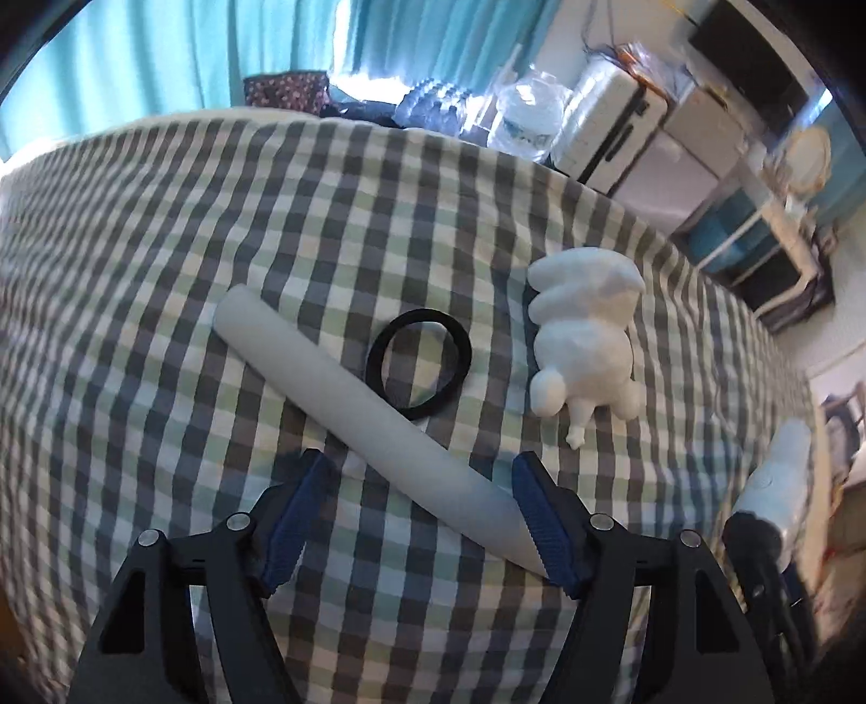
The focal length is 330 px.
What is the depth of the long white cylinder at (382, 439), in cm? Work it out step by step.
Real span: about 2.0 cm
Edges: (364, 462), (401, 415)
Apparent span = sqrt((401 - 364)^2 + (462 - 415)^2) = 60 px
Depth = focal length * real span / apparent span = 330 * 2.0 / 60 = 11.0 cm
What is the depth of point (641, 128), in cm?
77.5
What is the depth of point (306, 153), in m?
0.136
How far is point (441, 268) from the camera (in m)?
0.134
